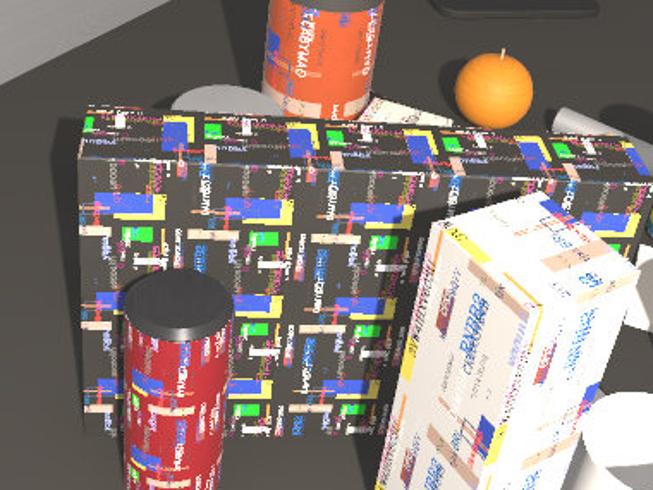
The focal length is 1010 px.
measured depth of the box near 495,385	44.6 centimetres
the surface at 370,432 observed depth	62.2 centimetres
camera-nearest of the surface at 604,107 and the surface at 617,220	The surface at 617,220
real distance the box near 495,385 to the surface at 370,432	18.9 centimetres
